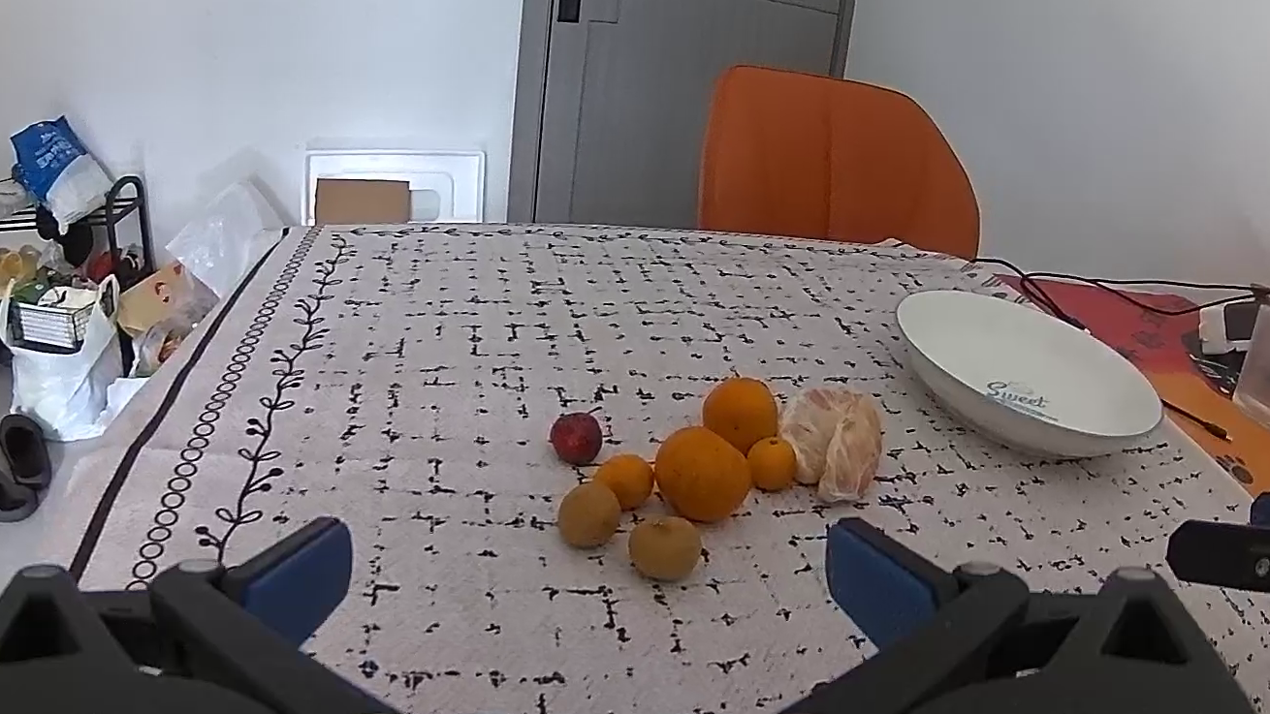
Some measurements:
1. Does the large orange at (699, 473) fit in 3 centimetres of space side to side?
no
2. how far the red fruit at (576, 433) from the large orange at (699, 473)
(in centimeters)
6.5 centimetres
